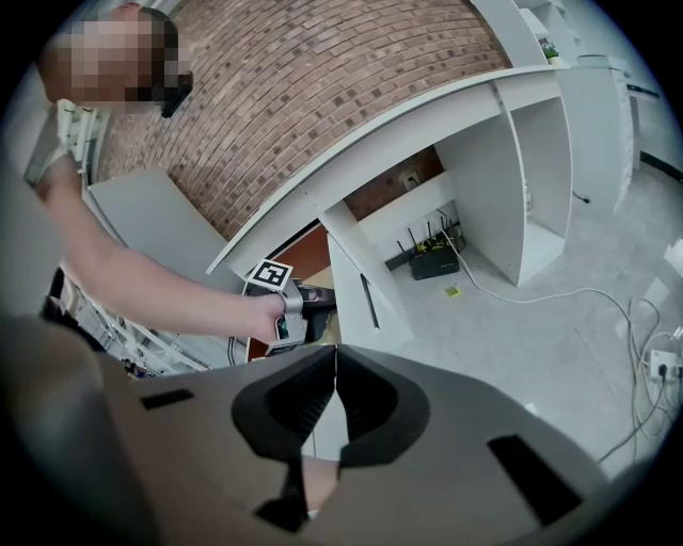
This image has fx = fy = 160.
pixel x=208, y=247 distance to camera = 766 millimeters
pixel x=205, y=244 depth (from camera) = 754 millimeters
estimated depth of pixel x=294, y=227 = 363 millimeters
